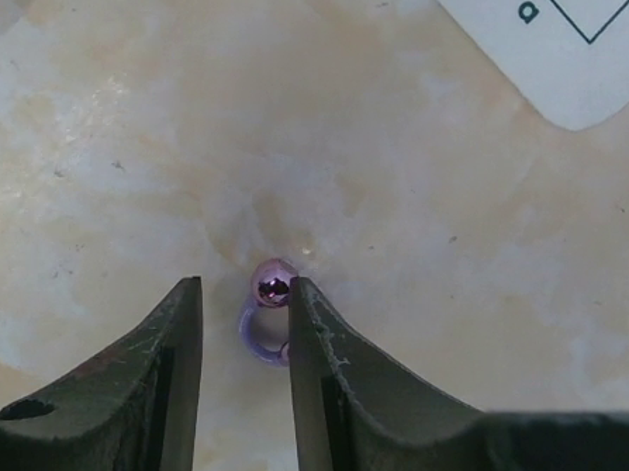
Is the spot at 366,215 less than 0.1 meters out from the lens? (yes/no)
no
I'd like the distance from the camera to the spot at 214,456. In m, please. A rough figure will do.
Roughly 0.17 meters from the viewpoint.
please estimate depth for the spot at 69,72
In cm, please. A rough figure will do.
It's about 15 centimeters away.
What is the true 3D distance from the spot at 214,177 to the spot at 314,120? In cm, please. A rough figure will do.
The distance is about 3 centimeters.
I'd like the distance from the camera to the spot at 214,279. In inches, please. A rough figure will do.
It's about 6 inches away.
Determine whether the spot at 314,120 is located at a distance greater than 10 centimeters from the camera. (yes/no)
yes
